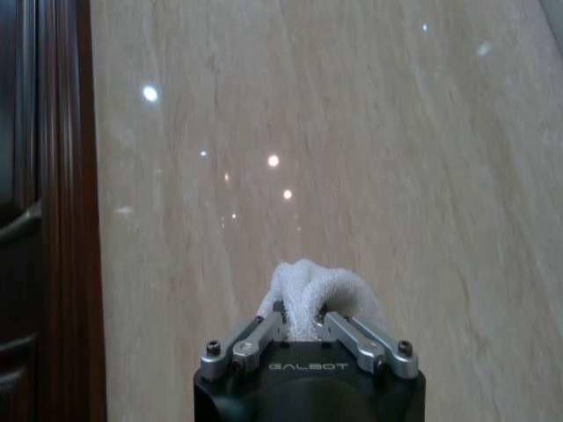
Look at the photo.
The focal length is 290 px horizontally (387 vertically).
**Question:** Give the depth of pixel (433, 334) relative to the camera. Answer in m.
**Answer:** Depth: 0.261 metres.

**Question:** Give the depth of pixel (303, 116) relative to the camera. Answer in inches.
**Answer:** 12.4 inches, roughly.

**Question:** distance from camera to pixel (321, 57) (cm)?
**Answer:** Looks like 32.6 centimetres.

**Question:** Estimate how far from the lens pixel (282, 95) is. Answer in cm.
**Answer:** Roughly 32.4 centimetres from the viewpoint.

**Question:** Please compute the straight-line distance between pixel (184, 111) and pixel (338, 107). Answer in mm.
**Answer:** Around 180 millimetres.

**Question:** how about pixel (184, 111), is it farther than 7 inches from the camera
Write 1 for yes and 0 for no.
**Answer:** 1

